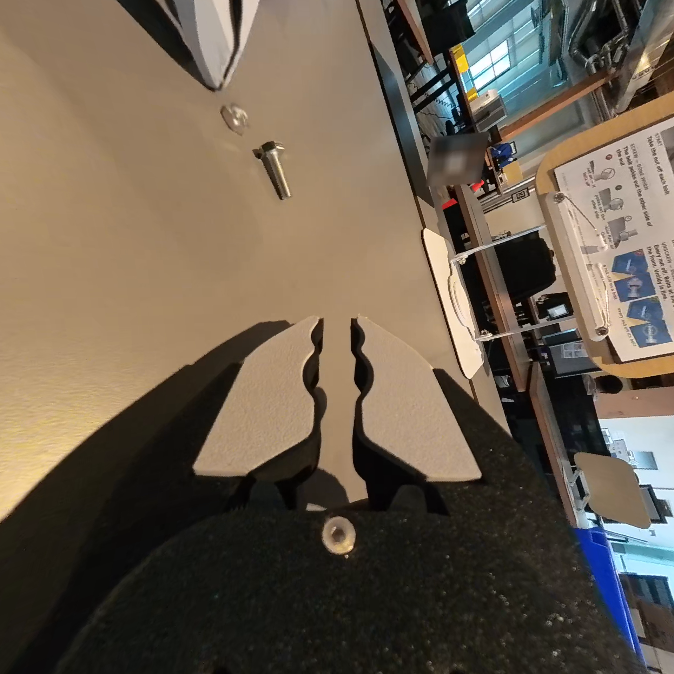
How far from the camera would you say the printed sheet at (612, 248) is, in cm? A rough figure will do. 38
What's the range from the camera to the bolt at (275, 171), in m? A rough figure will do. 0.17
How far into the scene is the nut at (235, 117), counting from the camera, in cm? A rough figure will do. 16
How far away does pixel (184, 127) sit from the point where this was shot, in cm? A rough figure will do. 13
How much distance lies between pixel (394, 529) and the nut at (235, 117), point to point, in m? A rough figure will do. 0.21
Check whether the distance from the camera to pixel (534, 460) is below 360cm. Yes.
